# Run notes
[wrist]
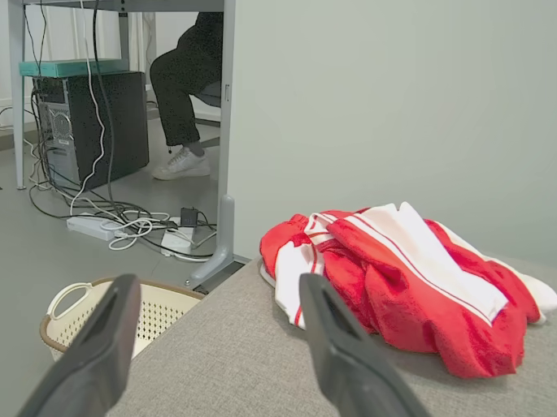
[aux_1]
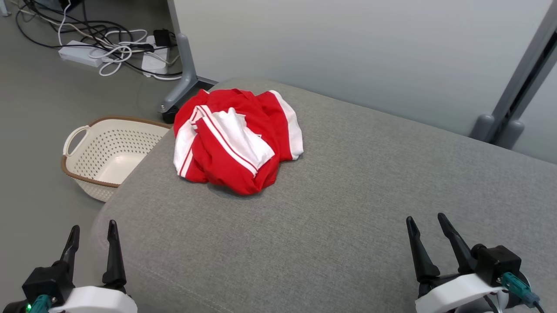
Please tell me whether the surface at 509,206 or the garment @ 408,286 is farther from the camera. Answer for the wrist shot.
That would be the surface at 509,206.

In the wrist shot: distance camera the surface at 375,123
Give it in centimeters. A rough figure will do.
I'd say 79cm.

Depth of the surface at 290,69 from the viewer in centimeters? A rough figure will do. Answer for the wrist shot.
That's 82cm.

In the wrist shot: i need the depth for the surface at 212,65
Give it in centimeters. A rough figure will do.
Looks like 158cm.

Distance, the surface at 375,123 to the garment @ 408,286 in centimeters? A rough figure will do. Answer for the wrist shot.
My estimate is 54cm.

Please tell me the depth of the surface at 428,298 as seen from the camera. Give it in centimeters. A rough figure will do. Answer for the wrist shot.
The surface at 428,298 sits about 29cm away.

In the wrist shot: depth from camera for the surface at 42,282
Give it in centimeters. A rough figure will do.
Around 102cm.

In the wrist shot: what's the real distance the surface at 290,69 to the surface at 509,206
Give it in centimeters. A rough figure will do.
About 47cm apart.

